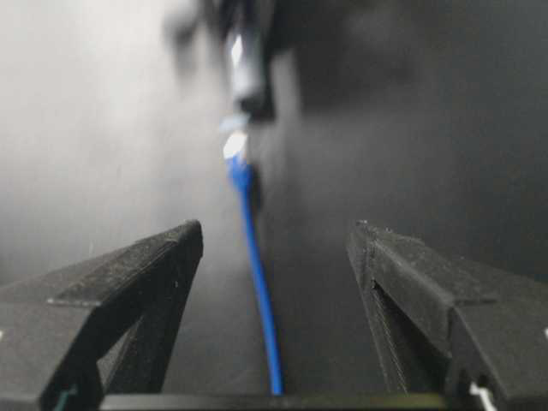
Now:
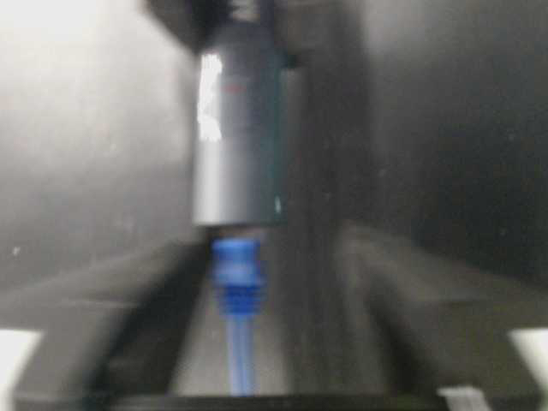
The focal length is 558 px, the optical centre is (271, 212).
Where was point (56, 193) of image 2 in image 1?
[117, 115]
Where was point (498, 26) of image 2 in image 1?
[352, 22]
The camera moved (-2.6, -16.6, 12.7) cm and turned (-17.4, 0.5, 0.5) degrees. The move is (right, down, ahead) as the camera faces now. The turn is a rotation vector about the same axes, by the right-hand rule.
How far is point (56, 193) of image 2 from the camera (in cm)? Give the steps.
In image 1: (117, 115)
Lens distortion: small
With the camera's turn undone = (117, 115) rotated by (17.4, -0.5, -0.5) degrees = (93, -74)
Shift in y = -74 - 193 = -267 px
Pixels from centre = -74 - 212 = -286 px
Depth = (focal length * move down - pixels from centre * move ahead) / shift = (558 * (-16.6) - (-286) * 12.7) / (-267) = (-9262.8 - (-3632.2)) / (-267) = -5630.6 / (-267) = 21.1 cm
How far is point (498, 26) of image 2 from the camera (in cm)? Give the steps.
In image 1: (352, 22)
Lens distortion: small
With the camera's turn undone = (352, 22) rotated by (17.4, -0.5, -0.5) degrees = (358, -197)
Shift in y = -197 - 26 = -223 px
Pixels from centre = -197 - 212 = -409 px
Depth = (focal length * move down - pixels from centre * move ahead) / shift = (558 * (-16.6) - (-409) * 12.7) / (-223) = (-9262.8 - (-5194.3)) / (-223) = -4068.5 / (-223) = 18.2 cm
